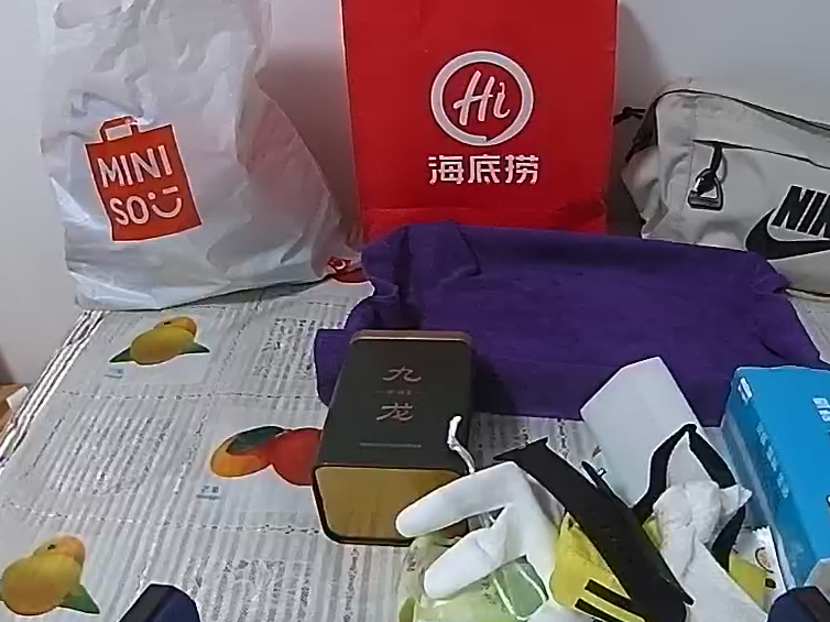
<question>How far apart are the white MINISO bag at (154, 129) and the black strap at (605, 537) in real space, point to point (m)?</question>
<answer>About 0.419 m apart.</answer>
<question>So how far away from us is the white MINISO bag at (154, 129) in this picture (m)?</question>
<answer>The depth is 0.430 m.</answer>
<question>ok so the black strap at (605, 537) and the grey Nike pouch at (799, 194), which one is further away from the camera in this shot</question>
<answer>My answer is the grey Nike pouch.</answer>
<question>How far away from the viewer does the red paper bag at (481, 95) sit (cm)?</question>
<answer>It's about 52.6 cm away.</answer>
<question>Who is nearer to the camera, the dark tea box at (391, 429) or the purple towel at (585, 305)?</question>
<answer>The dark tea box is closer to the camera.</answer>
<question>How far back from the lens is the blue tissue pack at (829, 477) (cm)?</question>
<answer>Somewhere near 33.0 cm.</answer>
